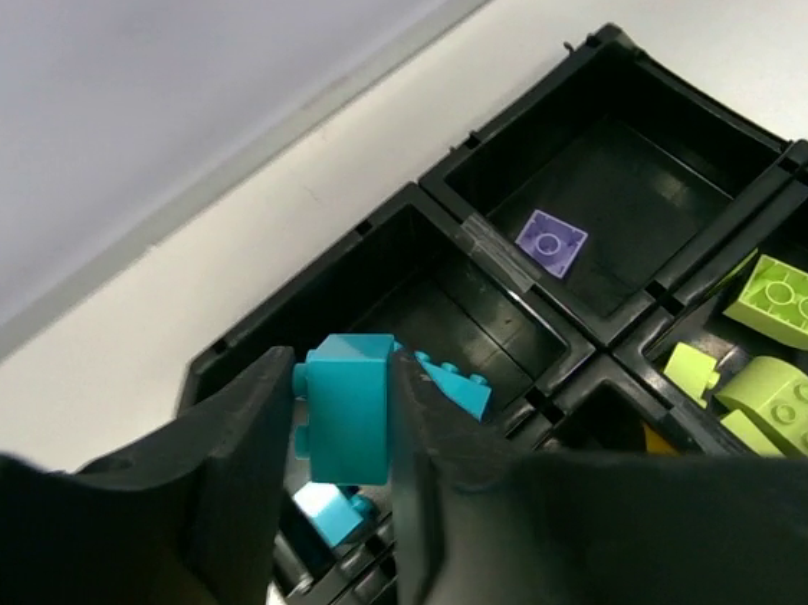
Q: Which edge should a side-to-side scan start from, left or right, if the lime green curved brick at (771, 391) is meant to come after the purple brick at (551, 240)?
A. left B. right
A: A
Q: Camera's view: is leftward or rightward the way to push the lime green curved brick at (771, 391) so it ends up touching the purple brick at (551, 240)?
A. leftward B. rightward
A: A
